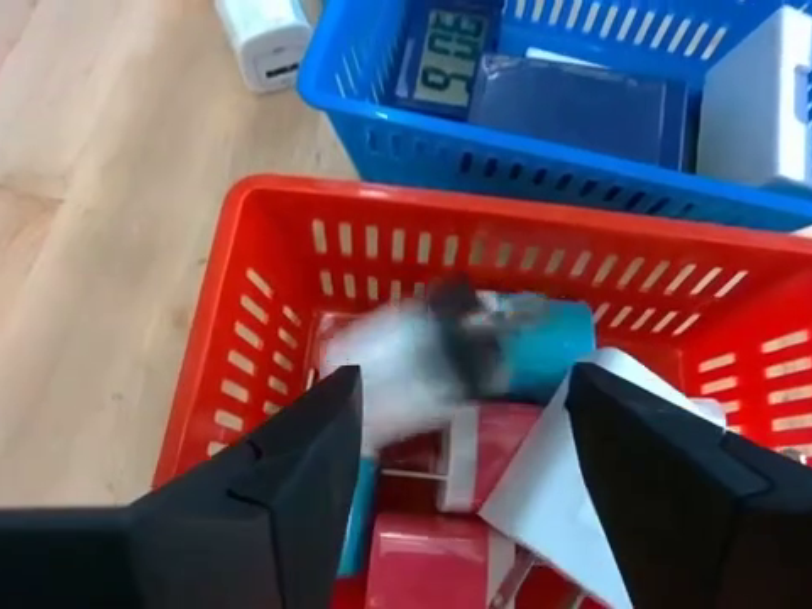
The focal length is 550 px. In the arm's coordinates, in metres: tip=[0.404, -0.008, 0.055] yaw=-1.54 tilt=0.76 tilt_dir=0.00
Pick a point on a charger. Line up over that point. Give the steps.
Charger: at (268, 27)
Where the gripper would land: (463, 424)
Error right in the picture ≈ -0.064 m
Error up in the picture ≈ 0.134 m
Picture right, in the arm's axes = (cos(yaw), sin(yaw)) = (cos(-1.54), sin(-1.54)) = (0.031, -1.000)
Picture up, in the arm's axes = (-sin(yaw), cos(yaw)) = (1.000, 0.031)
Move = error right × picture right + error up × picture up = -0.064 × (0.031, -1.000) + 0.134 × (1.000, 0.031) = (0.132, 0.068) m
Target = tip + move = (0.404, -0.008) + (0.132, 0.068) = (0.536, 0.060) m
Distance to move = √(0.132² + 0.068²) = 0.148 m
Already lined up (within 0.02 m)? 0.148 ≥ 0.02, so no
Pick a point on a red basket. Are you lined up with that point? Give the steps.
Red basket: at (726, 303)
Where the gripper would land: (463, 424)
Error right in the picture ≈ 0.077 m
Error up in the picture ≈ 0.035 m
Picture right, in the arm's axes = (cos(yaw), sin(yaw)) = (cos(-1.54), sin(-1.54)) = (0.031, -1.000)
Picture up, in the arm's axes = (-sin(yaw), cos(yaw)) = (1.000, 0.031)
Move = error right × picture right + error up × picture up = 0.077 × (0.031, -1.000) + 0.035 × (1.000, 0.031) = (0.037, -0.076) m
Target = tip + move = (0.404, -0.008) + (0.037, -0.076) = (0.441, -0.084) m
Distance to move = √(0.037² + (-0.076)²) = 0.085 m
Lined up (within 0.02 m)? 0.085 ≥ 0.02, so no
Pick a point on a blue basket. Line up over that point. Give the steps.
Blue basket: at (411, 149)
Where the gripper would land: (463, 424)
Error right in the picture ≈ -0.014 m
Error up in the picture ≈ 0.072 m
Picture right, in the arm's axes = (cos(yaw), sin(yaw)) = (cos(-1.54), sin(-1.54)) = (0.031, -1.000)
Picture up, in the arm's axes = (-sin(yaw), cos(yaw)) = (1.000, 0.031)
Move = error right × picture right + error up × picture up = -0.014 × (0.031, -1.000) + 0.072 × (1.000, 0.031) = (0.072, 0.016) m
Target = tip + move = (0.404, -0.008) + (0.072, 0.016) = (0.476, 0.008) m
Distance to move = √(0.072² + 0.016²) = 0.074 m
Already lined up (within 0.02 m)? 0.074 ≥ 0.02, so no
